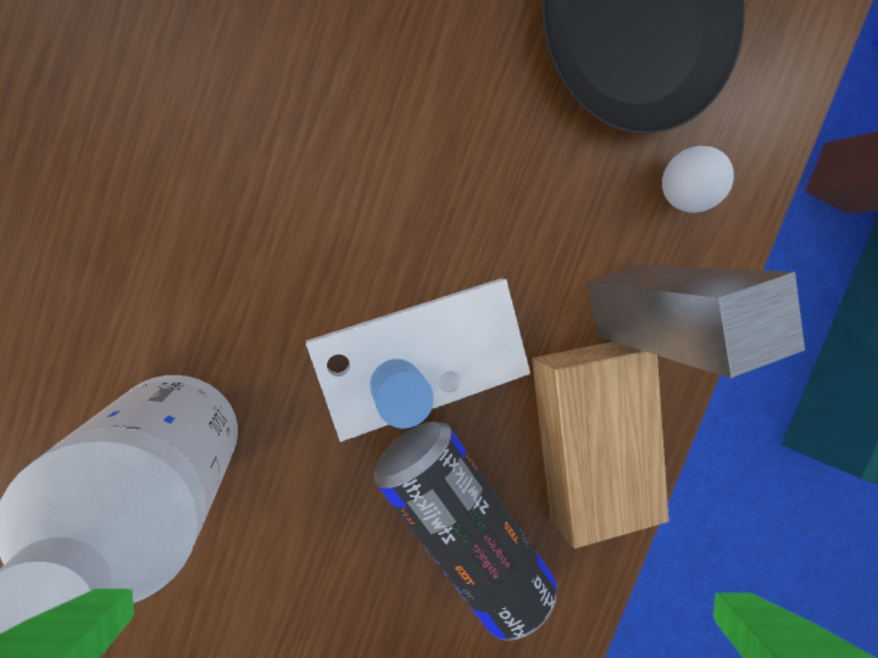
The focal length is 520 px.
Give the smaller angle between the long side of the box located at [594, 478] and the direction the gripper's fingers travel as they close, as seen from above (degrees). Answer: 81
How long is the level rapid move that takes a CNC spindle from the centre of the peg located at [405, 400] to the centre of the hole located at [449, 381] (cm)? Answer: 3.3
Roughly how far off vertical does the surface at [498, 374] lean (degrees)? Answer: 90
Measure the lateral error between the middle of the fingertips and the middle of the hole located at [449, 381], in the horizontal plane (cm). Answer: 6.4
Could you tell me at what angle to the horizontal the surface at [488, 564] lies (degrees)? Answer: 0
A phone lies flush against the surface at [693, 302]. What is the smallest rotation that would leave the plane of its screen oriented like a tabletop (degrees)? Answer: 90
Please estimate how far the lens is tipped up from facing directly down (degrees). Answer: 16
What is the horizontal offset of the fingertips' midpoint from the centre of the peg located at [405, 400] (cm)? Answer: 3.4
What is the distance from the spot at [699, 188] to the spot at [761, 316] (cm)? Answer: 10.9
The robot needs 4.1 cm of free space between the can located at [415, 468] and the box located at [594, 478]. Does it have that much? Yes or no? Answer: No.
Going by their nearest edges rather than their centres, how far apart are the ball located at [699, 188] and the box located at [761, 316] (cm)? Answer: 3.8
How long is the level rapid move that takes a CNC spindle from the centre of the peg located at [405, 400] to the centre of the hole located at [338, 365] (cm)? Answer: 3.6
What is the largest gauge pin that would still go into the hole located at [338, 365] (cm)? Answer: 1.3
